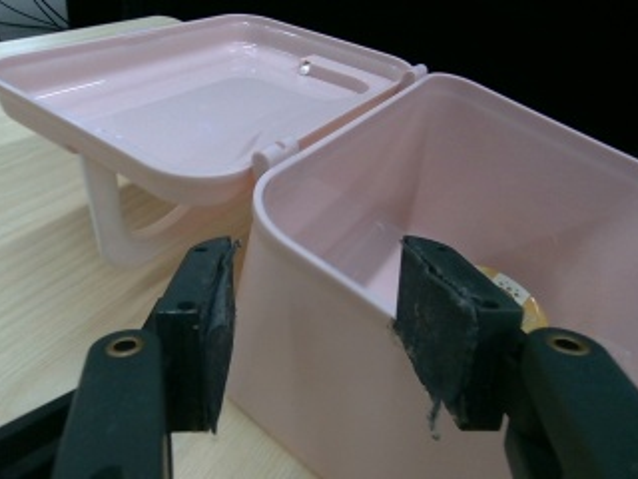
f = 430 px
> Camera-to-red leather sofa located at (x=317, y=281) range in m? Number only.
Red leather sofa not visible
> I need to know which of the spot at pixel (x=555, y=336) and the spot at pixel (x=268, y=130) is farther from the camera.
spot at pixel (x=268, y=130)
